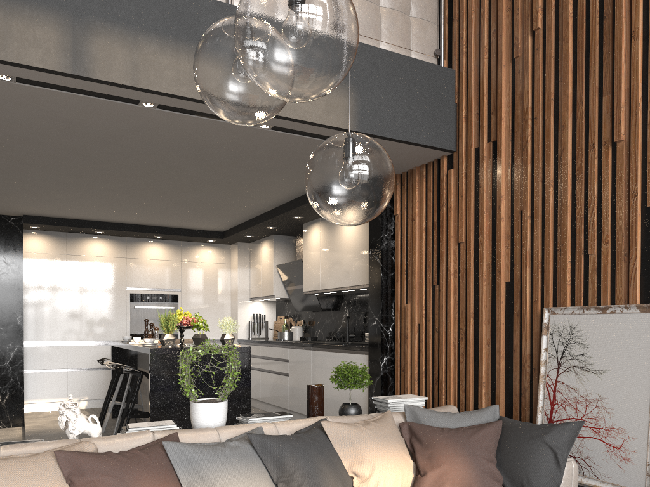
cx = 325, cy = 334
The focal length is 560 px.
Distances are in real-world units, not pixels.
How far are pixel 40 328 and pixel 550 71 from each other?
637 centimetres

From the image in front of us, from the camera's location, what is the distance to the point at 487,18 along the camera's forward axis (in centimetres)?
387

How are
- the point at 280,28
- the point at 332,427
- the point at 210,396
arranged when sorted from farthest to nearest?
the point at 210,396
the point at 332,427
the point at 280,28

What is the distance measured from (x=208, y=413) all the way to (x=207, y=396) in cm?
181

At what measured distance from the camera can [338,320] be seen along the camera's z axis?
6.66 m

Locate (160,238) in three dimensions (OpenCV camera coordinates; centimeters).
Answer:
(-227, -132, 770)

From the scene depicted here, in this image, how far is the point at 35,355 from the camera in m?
7.02

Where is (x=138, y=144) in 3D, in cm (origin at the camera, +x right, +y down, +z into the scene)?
(-134, -137, 401)

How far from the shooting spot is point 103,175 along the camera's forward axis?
4.82 meters

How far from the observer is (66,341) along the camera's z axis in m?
7.20

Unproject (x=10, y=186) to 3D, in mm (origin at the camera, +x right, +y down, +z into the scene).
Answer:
(-2957, -1385, 5223)

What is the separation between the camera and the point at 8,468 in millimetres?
2202

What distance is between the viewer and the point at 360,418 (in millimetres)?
3285

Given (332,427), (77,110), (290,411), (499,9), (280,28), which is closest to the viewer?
(280,28)

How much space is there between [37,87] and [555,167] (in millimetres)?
3025

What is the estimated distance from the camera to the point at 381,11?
3.90 metres

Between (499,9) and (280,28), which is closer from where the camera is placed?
(280,28)

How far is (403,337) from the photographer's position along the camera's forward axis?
186 inches

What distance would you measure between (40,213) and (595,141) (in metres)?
5.88

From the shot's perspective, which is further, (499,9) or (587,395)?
(499,9)

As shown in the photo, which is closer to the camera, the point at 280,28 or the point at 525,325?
the point at 280,28

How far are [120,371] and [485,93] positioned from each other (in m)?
3.80

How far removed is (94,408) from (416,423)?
547 cm
